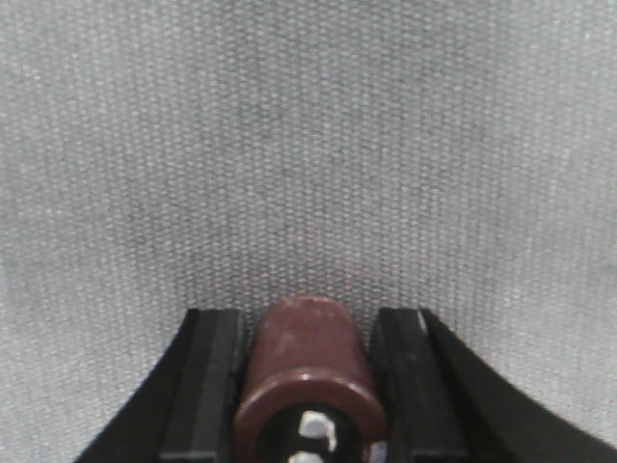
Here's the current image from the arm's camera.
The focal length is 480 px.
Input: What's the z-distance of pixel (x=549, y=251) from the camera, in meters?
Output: 0.121 meters
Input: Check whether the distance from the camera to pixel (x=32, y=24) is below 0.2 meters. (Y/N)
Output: Y
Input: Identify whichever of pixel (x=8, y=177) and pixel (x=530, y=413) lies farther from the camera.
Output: Pixel (x=8, y=177)
